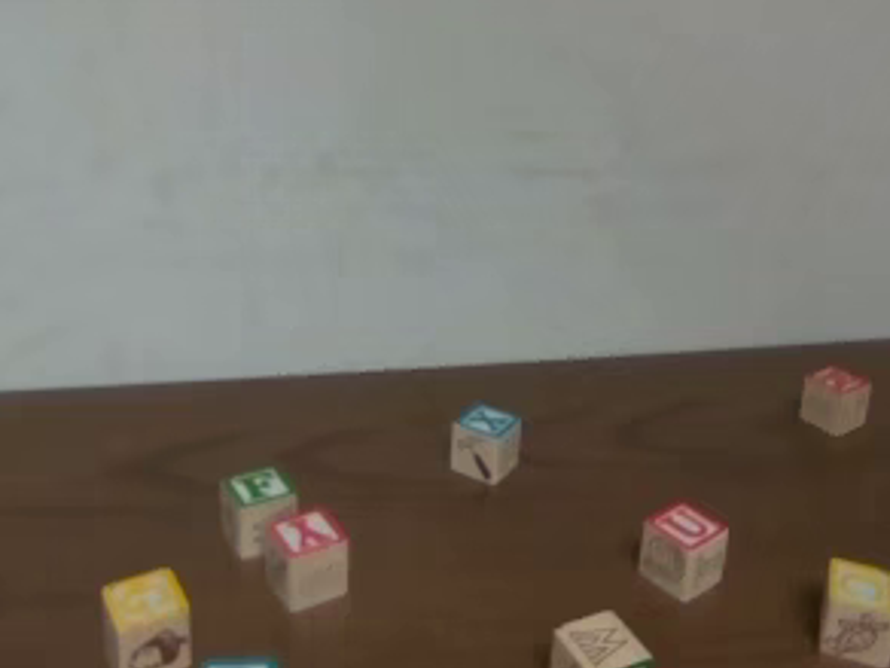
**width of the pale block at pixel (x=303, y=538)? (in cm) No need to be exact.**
About 4 centimetres

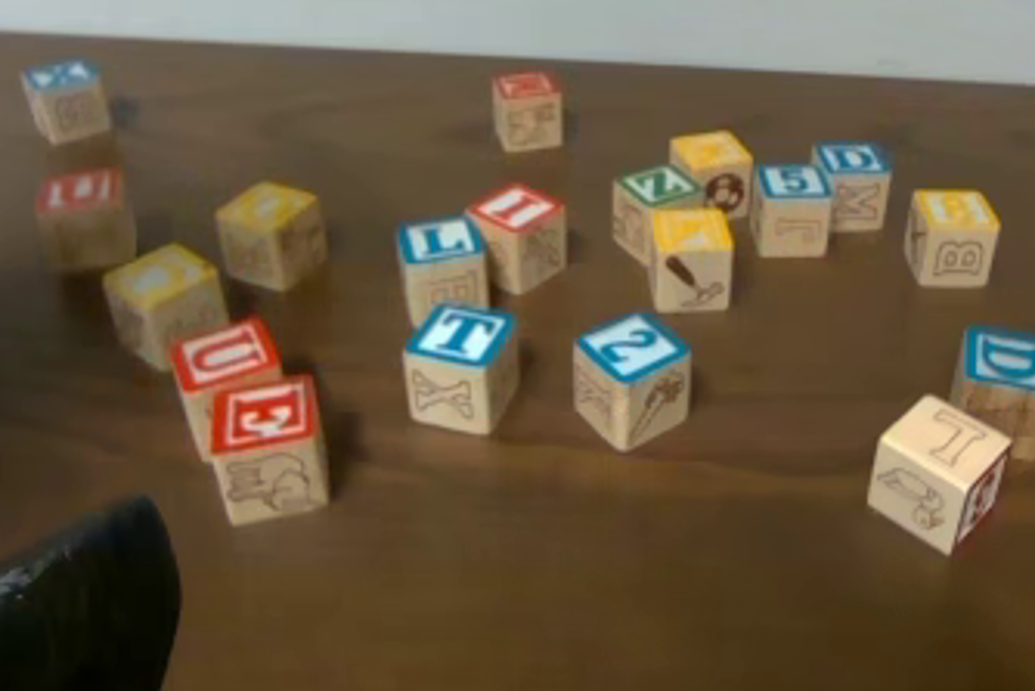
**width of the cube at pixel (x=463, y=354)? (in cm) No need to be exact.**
About 4 centimetres

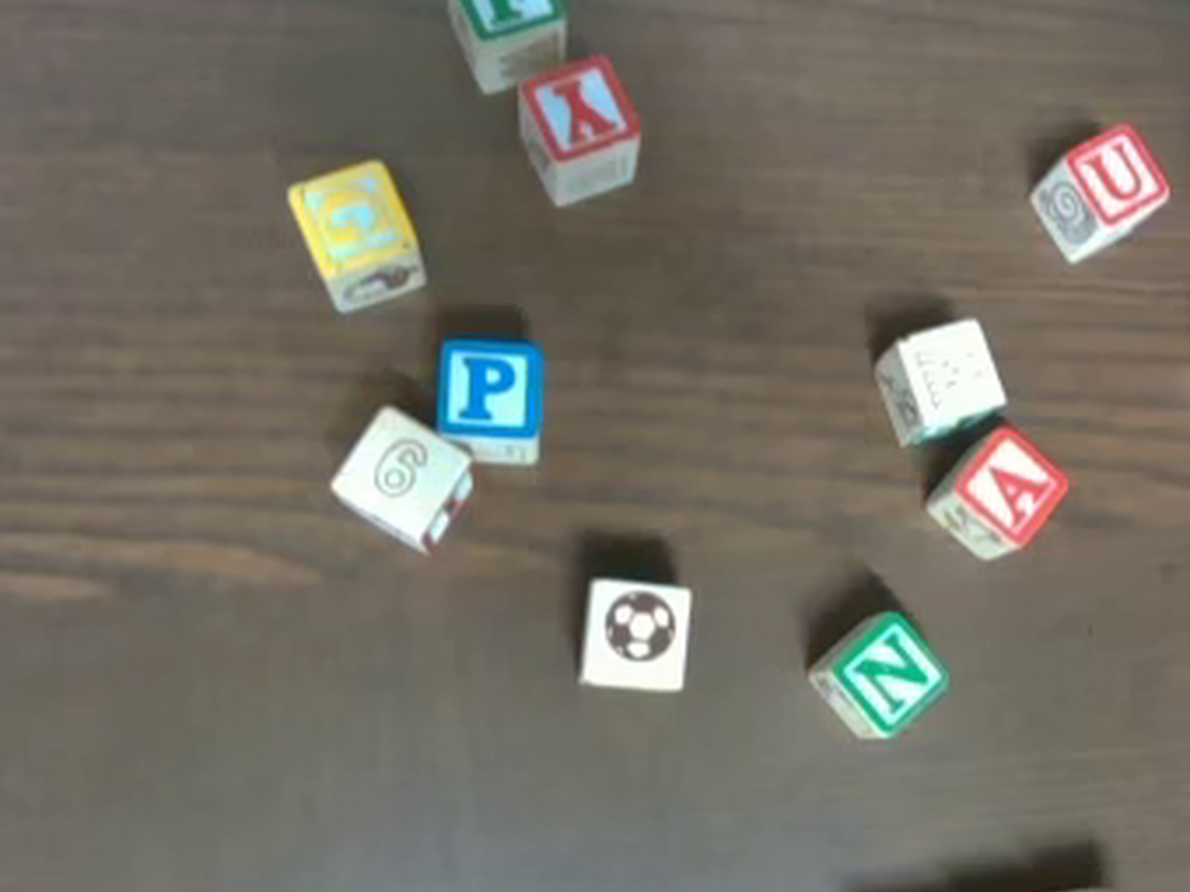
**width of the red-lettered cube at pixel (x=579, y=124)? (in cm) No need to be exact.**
About 4 centimetres

